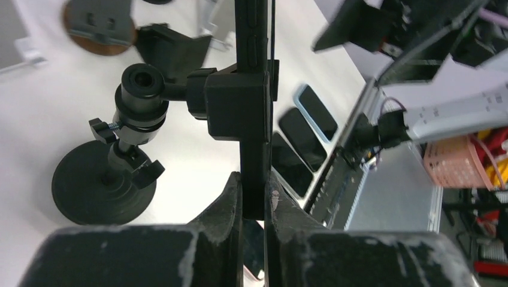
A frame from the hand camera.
Question: If a tape measure were stretched from the phone seen at (293,125) to the wooden disc seen at (105,50), which way would it unroll in the image, left or right?
Answer: left

Question: If a detector's box slid from the wooden disc seen at (105,50) onto the phone seen at (293,125) by mistake, did it slide right or left?
Answer: right

